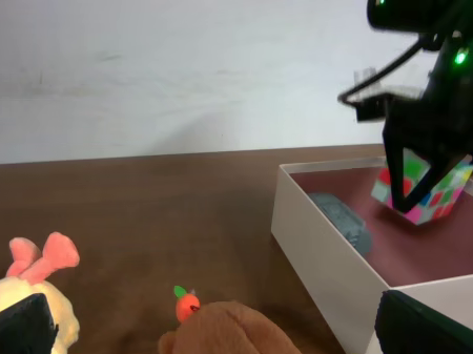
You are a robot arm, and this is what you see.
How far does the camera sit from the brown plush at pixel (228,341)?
189 millimeters.
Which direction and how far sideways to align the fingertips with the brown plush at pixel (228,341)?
Right by 6 millimeters.
